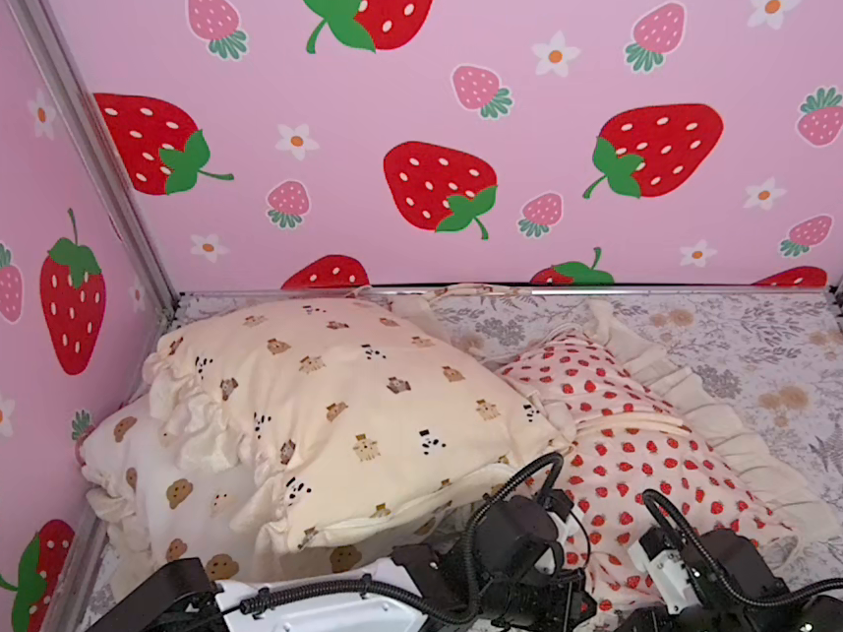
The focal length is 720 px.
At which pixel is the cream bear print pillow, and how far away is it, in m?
(331, 422), 0.795 m
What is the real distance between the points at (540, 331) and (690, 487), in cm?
38.8
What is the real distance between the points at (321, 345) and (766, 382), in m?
0.698
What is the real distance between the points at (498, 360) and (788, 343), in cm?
48.3
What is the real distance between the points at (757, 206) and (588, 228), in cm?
26.9
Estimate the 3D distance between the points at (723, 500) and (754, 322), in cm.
41.1
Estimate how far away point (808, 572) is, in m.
0.929
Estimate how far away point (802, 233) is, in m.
1.197
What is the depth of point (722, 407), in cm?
109.6
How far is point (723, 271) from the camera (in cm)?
128.0
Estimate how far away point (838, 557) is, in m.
0.940
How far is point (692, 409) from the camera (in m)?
1.077
